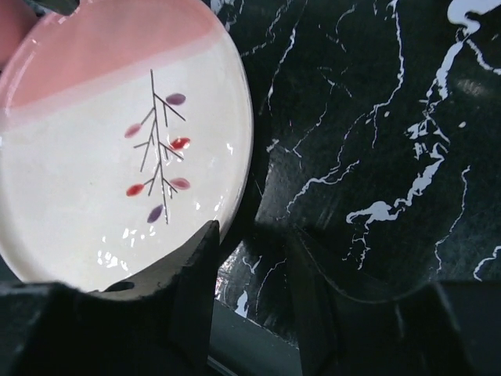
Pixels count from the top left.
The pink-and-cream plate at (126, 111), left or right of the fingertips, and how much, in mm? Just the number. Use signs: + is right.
-77

